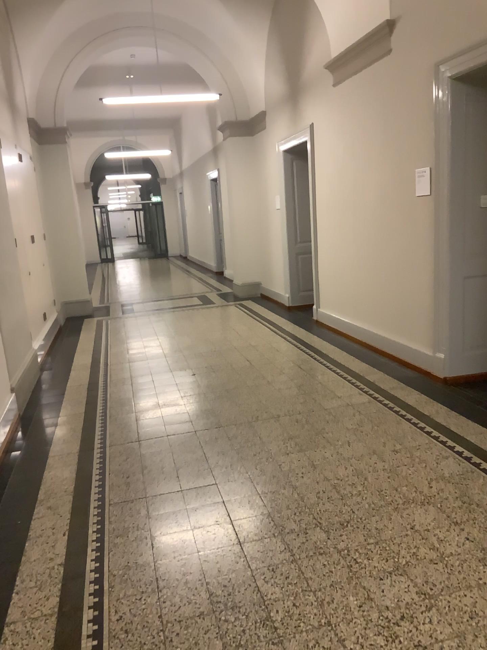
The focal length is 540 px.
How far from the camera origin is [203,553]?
8.05 feet

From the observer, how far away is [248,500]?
2.88 meters

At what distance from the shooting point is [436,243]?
14.0 ft

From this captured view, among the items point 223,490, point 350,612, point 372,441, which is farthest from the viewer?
point 372,441

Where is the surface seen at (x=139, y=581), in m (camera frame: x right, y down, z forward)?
(-0.44, 1.12, 2.30)

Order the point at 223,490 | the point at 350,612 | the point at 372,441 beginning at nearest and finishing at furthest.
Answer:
the point at 350,612
the point at 223,490
the point at 372,441

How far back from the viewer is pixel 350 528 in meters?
2.56

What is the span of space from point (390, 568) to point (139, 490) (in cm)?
145

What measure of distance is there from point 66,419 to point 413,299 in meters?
3.12

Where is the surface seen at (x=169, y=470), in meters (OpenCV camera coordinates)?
(-0.44, 0.92, 3.29)

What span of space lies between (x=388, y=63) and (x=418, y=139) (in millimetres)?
831

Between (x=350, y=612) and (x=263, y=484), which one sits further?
(x=263, y=484)

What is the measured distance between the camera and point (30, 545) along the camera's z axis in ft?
8.60

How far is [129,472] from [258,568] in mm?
1232

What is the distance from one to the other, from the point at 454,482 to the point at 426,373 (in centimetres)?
188

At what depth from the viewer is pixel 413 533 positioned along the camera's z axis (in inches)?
97.9

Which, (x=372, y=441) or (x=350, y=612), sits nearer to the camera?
(x=350, y=612)

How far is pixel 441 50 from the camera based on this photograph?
407 centimetres

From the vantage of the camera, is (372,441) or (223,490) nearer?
(223,490)

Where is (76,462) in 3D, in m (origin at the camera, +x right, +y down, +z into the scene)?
(-1.07, 0.93, 3.48)

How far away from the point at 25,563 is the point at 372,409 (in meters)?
2.53

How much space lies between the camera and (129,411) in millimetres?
4305

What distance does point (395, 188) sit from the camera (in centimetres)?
482
